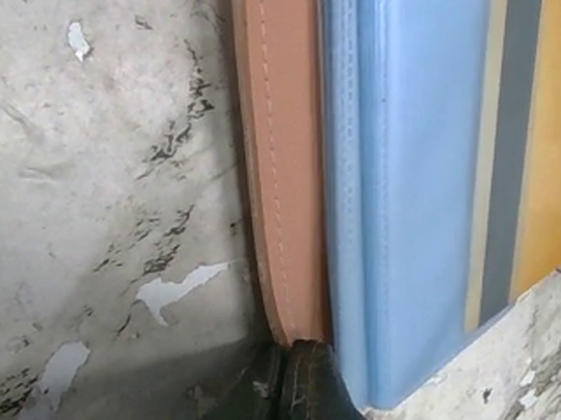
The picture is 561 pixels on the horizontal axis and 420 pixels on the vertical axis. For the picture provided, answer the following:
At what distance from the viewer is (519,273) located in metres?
0.19

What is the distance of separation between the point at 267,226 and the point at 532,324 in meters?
0.13

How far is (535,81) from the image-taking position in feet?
0.53

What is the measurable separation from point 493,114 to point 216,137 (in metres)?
0.06

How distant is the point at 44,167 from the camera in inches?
4.22

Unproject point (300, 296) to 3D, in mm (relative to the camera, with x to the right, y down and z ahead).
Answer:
(4, 16, 142)

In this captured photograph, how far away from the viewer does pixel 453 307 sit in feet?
0.55

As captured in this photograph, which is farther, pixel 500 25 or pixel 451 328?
pixel 451 328

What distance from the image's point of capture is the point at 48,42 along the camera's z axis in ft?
0.34

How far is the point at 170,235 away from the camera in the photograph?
4.93 inches

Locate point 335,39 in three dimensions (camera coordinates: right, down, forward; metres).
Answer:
(0.009, -0.027, 0.123)

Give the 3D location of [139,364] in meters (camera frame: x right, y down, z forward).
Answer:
(-0.024, 0.026, 0.129)

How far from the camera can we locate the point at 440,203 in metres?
0.15

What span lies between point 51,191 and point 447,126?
74 mm

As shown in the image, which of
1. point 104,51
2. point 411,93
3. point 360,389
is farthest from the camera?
point 360,389

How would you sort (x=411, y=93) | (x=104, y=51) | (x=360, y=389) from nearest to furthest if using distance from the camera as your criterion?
(x=104, y=51) → (x=411, y=93) → (x=360, y=389)

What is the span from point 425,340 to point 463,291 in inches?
0.59

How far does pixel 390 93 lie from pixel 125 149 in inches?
1.78

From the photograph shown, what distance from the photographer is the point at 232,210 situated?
0.435 ft

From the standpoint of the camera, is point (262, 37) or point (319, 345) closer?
point (262, 37)

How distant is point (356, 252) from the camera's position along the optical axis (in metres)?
0.14

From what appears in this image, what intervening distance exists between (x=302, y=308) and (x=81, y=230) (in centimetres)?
4.7
